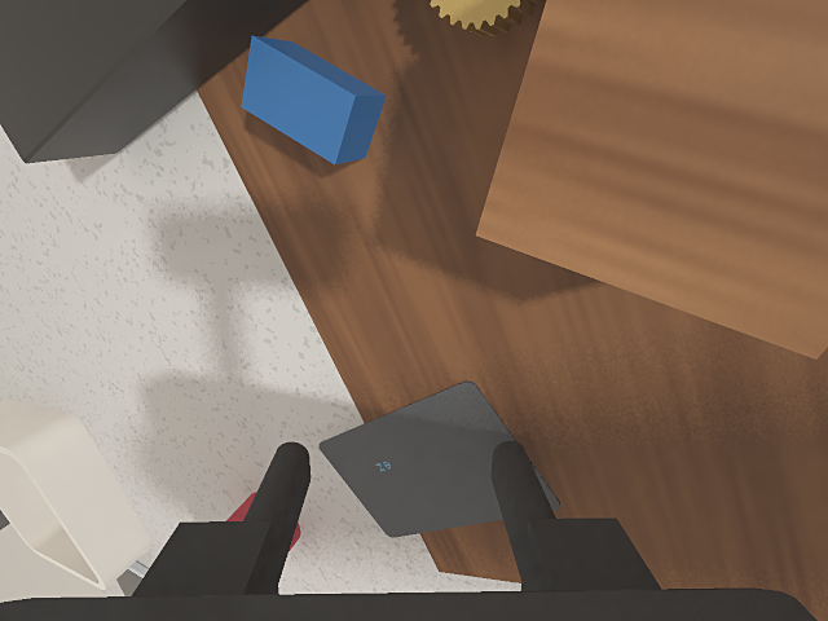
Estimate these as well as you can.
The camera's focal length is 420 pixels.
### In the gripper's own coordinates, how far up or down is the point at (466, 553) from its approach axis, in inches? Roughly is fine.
2 inches down

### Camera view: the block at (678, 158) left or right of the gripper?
Right

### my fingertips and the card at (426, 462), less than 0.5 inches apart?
No

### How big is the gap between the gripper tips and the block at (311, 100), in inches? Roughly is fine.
4 inches

